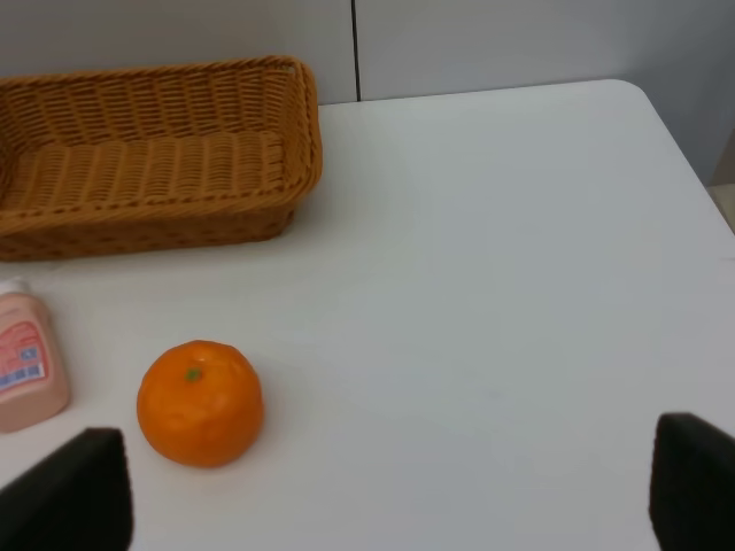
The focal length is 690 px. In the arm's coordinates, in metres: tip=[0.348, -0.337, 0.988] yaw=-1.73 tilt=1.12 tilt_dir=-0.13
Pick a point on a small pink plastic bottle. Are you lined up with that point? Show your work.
Small pink plastic bottle: at (35, 387)
Spot straight below the gripper: below the image
Offset right in the image ≈ -0.219 m
Offset up in the image ≈ 0.178 m
Image right, in the arm's axes = (cos(yaw), sin(yaw)) = (cos(-1.73), sin(-1.73)) = (-0.159, -0.987)
Image up, in the arm's axes = (-sin(yaw), cos(yaw)) = (0.987, -0.159)
Move = offset right × image right + offset up × image up = -0.219 × (-0.159, -0.987) + 0.178 × (0.987, -0.159) = (0.211, 0.188) m
Target = tip + move = (0.348, -0.337) + (0.211, 0.188) = (0.559, -0.149) m
Distance to move = √(0.211² + 0.188²) = 0.283 m
Lined up (within 0.02 m)? 0.283 ≥ 0.02, so no
